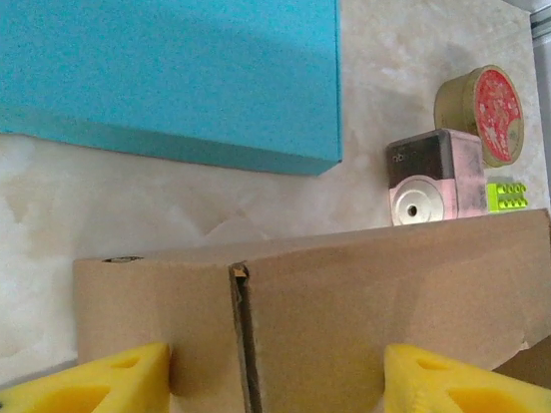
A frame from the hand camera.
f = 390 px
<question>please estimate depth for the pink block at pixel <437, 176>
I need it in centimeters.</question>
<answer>~29 cm</answer>
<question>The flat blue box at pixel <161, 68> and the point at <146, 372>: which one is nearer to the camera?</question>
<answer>the point at <146, 372></answer>
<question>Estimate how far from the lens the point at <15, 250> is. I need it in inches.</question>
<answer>~7 in</answer>
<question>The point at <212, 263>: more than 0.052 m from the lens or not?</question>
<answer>yes</answer>
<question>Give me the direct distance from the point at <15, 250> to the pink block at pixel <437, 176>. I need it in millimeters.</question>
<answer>~272 mm</answer>
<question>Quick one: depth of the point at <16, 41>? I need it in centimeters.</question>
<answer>~17 cm</answer>
